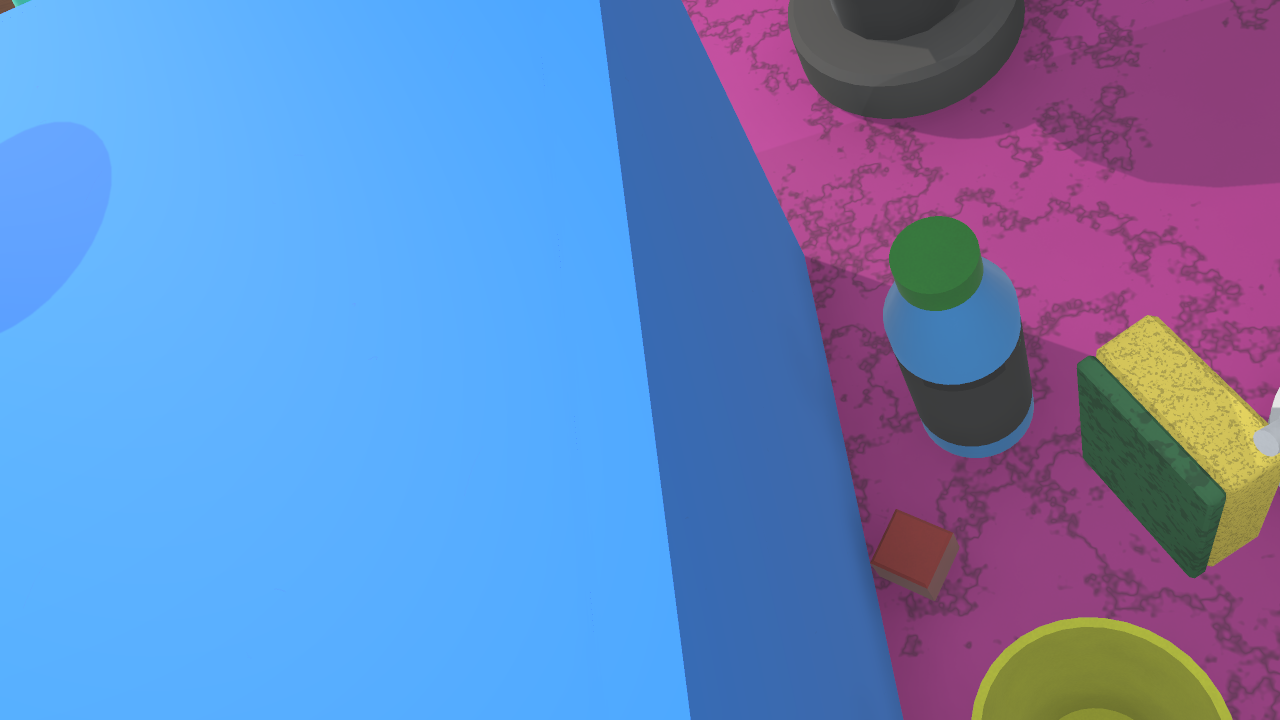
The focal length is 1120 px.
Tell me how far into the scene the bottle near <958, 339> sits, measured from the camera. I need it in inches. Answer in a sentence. I'd estimate 15.5 in.
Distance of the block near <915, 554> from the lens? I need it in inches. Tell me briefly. About 17.8 in from the camera.
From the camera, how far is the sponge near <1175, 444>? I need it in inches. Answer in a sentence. It's about 12.4 in away.
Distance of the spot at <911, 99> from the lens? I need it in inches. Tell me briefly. About 21.7 in from the camera.
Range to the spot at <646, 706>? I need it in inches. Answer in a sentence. It's about 7.8 in away.
